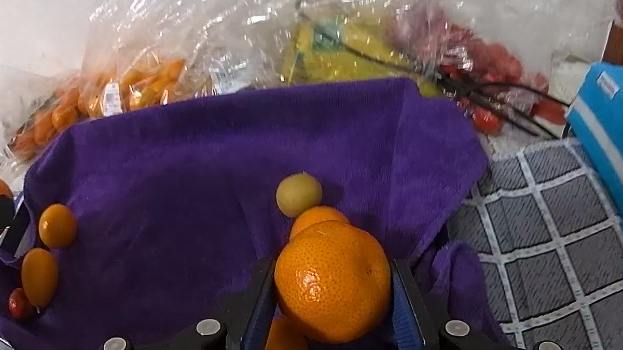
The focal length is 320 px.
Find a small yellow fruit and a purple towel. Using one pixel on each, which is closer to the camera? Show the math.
Small yellow fruit: pixel (299, 192), depth ≈ 16.9 cm
Purple towel: pixel (169, 192), depth ≈ 20.7 cm
Comparison: 16.9 < 20.7
Closer: small yellow fruit
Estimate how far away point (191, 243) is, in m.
0.177
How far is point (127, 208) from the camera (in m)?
0.201
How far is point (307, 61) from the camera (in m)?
0.236
